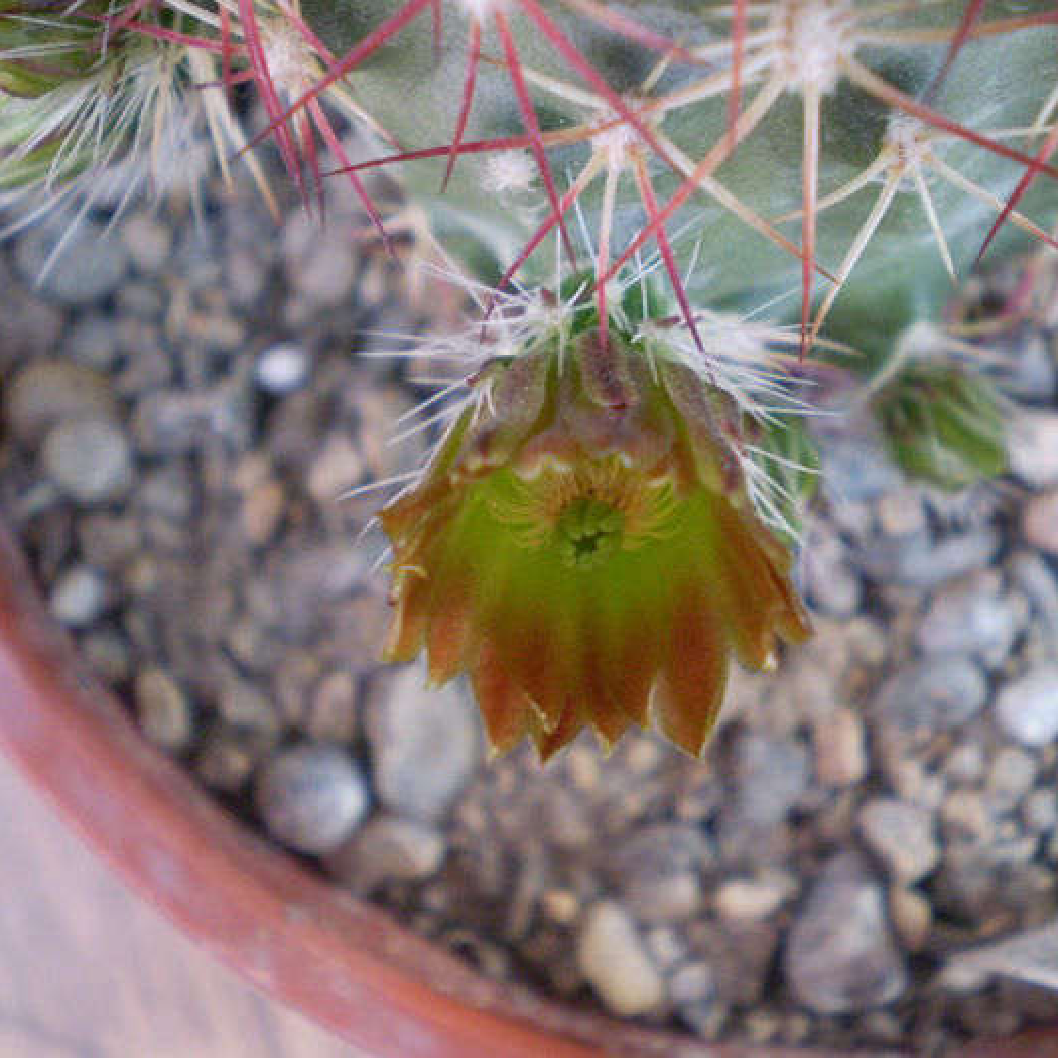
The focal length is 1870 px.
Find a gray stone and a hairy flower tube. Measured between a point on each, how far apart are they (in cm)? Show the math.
Gray stone: pixel (843, 944), depth ≈ 13.9 cm
Hairy flower tube: pixel (591, 549), depth ≈ 10.9 cm
Difference across the image ≈ 3.5 cm
Depth difference = 13.9 - 10.9 = 3.0 cm
Total distance = √(difference across the image² + depth difference²) = √(3.5² + 3.0²) = 4.6 cm
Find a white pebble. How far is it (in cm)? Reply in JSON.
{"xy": [617, 962], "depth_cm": 14.1}
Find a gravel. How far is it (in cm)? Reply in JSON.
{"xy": [311, 797], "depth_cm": 14.4}
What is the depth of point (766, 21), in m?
0.10
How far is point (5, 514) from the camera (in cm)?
14.9
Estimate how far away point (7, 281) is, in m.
0.15
